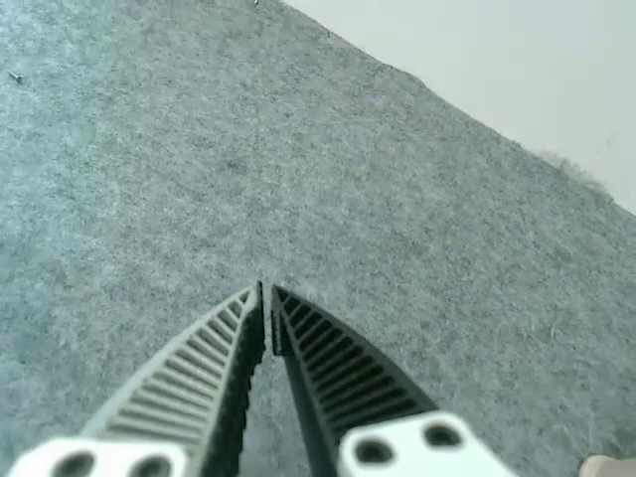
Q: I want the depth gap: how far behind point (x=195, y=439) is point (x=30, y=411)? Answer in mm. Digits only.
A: 101
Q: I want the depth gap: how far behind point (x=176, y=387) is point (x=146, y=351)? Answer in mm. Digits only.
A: 114
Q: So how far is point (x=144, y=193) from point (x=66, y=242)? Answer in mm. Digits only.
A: 45
